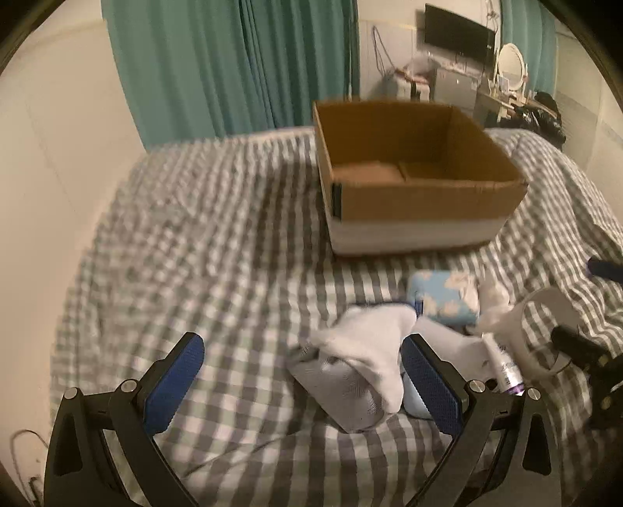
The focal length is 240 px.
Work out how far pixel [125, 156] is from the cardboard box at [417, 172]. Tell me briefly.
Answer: approx 720 mm
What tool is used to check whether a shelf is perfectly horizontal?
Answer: A spirit level
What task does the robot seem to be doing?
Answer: It seems to be tidying up the small items on the bed, perhaps by putting them in the box.
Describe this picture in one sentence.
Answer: A gripper with blue pads reaches over a bed with a checked cover, where an open cardboard box sits behind some soft cloth items and a small tube, with green curtains and a dark screen in the background.
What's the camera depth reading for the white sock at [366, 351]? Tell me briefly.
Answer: About 139 mm from the camera.
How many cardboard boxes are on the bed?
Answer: Just one
